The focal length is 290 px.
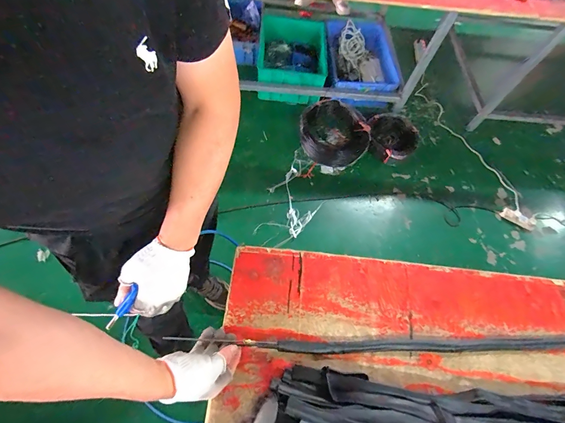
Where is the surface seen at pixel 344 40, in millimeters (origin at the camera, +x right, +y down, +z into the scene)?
(434, -1194, 2043)

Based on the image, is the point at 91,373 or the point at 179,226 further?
the point at 179,226

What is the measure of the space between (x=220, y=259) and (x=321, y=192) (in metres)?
0.66

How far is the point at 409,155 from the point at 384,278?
51.81 inches

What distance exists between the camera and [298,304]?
1.993ft

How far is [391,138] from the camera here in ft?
5.85

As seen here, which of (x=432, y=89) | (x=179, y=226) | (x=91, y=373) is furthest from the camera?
(x=432, y=89)

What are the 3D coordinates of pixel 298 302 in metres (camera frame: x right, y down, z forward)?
(0.033, 0.190, 0.609)

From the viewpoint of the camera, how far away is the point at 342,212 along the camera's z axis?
1.59 m

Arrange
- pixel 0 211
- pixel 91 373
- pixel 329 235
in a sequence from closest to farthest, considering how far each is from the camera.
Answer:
1. pixel 0 211
2. pixel 91 373
3. pixel 329 235

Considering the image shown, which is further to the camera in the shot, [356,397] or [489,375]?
[489,375]

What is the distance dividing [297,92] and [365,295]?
1574 mm

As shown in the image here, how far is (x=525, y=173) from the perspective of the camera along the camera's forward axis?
1737mm

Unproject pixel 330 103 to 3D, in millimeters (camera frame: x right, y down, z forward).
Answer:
(295, -667, 1811)

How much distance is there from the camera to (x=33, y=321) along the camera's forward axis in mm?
313

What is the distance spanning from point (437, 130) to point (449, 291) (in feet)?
4.99

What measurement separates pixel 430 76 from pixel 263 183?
5.403ft

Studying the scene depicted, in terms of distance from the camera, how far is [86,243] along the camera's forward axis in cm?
50.5

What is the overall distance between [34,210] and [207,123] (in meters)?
0.22

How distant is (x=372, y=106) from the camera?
187.5 centimetres

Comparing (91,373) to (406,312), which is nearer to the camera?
(91,373)

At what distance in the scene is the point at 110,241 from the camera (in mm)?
537

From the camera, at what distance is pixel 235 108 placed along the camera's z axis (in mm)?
418
